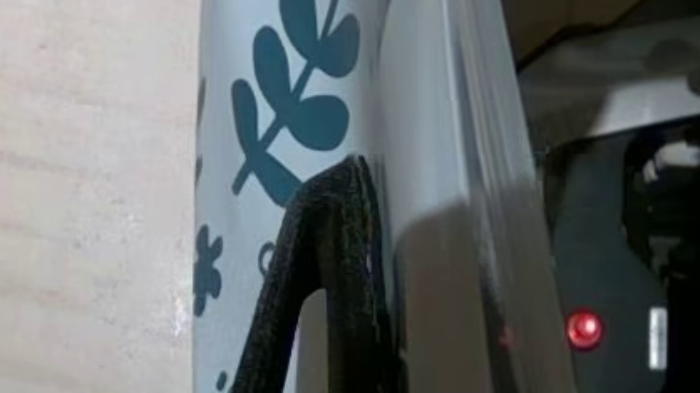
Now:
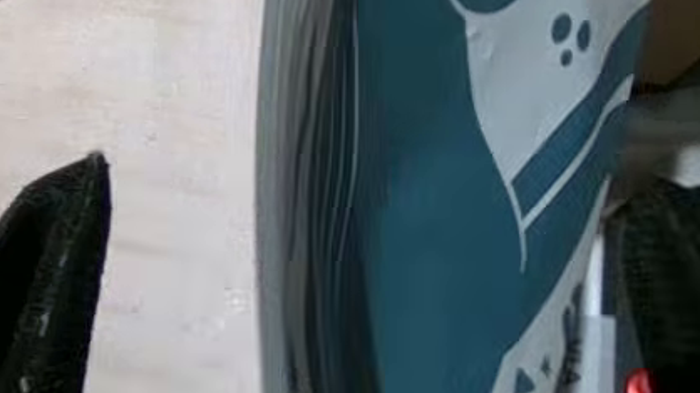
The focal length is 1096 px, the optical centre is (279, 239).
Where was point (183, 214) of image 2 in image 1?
[75, 126]
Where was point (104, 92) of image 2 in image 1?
out of view
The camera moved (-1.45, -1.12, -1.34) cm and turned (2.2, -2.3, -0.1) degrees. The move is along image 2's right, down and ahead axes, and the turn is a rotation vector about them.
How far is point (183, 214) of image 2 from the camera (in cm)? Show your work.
Same point in image 1: (75, 126)
Lens distortion: small
Corrected for the turn = (75, 126) rotated by (-2.2, 2.3, 0.1) degrees = (121, 169)
Disparity in x = 121 − 183 = -62 px
Pixels from centre = 121 − 279 = -158 px
Depth = (focal length × move right − pixels from centre × move ahead) ÷ disparity = (1096 × (-1.45) − (-158) × (-1.34)) ÷ (-62) = (-1589.2 − 211.72) ÷ (-62) = -1800.92 ÷ (-62) = 29.0 cm
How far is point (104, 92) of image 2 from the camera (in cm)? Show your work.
Same point in image 1: out of view, so can't triangulate
Depth by eye ≈ 29.8 cm
